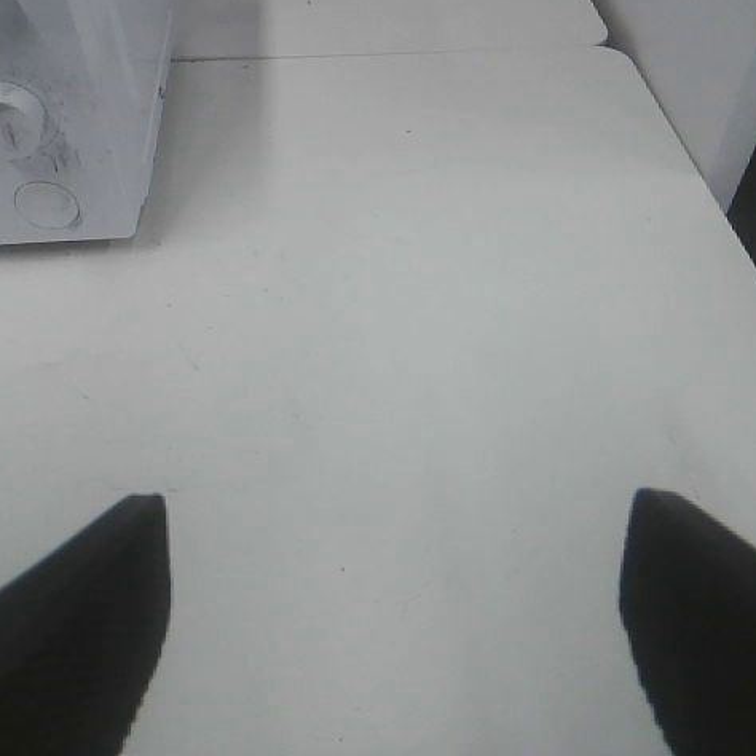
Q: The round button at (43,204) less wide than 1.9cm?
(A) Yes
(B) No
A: (B) No
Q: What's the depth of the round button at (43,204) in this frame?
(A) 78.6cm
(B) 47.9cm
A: (B) 47.9cm
